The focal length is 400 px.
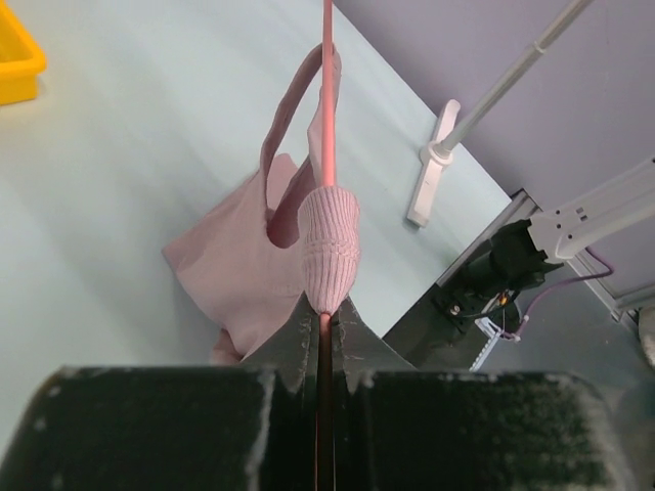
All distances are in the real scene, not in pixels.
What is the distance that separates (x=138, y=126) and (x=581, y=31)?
27.92 inches

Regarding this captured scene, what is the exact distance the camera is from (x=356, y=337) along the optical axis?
95mm

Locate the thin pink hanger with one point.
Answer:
(328, 153)

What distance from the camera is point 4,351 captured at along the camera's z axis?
0.355 meters

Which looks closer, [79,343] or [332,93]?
[332,93]

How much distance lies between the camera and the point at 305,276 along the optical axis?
0.125m

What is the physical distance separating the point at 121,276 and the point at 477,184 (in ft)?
2.122

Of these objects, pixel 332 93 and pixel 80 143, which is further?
pixel 80 143

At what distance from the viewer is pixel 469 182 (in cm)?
77.8

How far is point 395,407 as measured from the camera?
0.106 feet

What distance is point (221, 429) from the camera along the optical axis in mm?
31

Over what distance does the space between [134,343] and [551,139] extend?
78.2 cm

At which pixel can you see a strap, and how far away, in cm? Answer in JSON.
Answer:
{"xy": [330, 240], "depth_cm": 12.4}

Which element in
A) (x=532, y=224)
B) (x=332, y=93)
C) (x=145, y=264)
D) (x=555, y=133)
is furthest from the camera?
(x=555, y=133)

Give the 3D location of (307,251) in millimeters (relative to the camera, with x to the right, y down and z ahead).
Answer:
(-7, 1, 127)

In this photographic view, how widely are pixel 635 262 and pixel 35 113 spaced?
1.002 metres

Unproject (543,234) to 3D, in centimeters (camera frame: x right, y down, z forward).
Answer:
(27.1, -1.8, 50.6)

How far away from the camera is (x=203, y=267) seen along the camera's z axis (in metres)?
0.436

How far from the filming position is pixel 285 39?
73.7 cm
